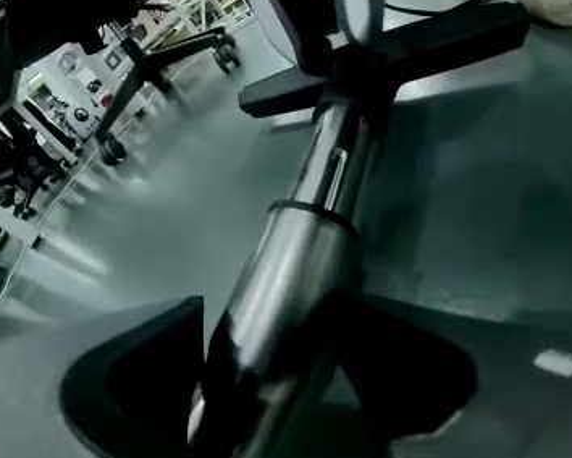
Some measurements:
the point at (446, 127) observed depth: 145 millimeters
the point at (474, 156) depth: 126 millimeters
the point at (322, 254) vs the point at (79, 96) closest: The point at (322, 254)
nearer item, the point at (214, 288) vs the point at (422, 254): The point at (422, 254)
est. distance the point at (422, 254) to the point at (79, 96): 3447 millimeters
